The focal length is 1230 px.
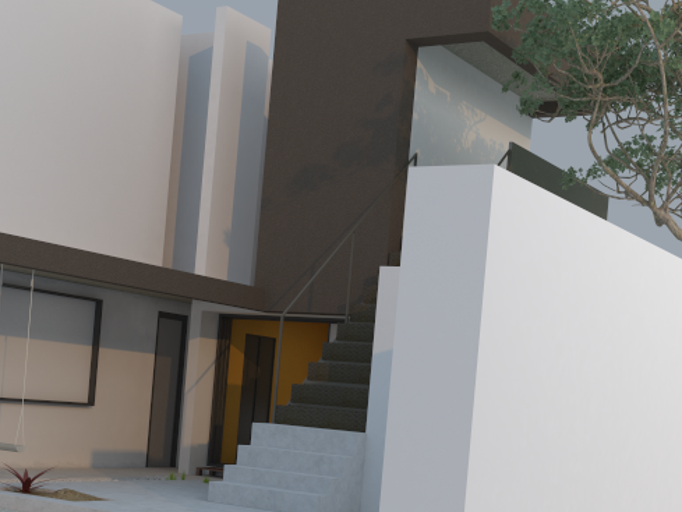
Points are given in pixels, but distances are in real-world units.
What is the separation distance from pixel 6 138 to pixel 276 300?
3479mm

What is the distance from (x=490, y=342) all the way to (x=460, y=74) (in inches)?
363

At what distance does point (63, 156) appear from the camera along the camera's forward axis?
14379 millimetres

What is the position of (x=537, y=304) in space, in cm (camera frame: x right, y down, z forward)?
(108, 27, 682)

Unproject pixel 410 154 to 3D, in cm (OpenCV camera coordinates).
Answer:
(78, -112, 1408)

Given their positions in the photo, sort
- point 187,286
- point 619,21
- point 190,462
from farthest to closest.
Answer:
1. point 190,462
2. point 187,286
3. point 619,21

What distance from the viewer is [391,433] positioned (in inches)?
250

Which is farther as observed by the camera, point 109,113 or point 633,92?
point 109,113

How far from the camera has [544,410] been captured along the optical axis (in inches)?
274

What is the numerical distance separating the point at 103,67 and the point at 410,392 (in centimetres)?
966

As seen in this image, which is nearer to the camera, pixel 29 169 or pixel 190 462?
pixel 29 169

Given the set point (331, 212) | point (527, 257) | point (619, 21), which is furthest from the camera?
point (331, 212)

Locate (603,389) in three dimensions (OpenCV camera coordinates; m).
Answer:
(1.66, 0.84, 7.78)

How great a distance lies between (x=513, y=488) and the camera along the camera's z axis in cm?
661

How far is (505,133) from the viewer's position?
16273mm

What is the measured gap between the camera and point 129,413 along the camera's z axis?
50.3ft

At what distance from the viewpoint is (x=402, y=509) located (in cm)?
626

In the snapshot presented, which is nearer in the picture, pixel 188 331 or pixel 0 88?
pixel 0 88

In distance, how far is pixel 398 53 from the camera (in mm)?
13956

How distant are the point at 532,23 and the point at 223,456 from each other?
6573 mm

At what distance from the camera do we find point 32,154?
1397 cm

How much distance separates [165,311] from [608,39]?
281 inches

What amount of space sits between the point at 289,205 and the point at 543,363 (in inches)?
307
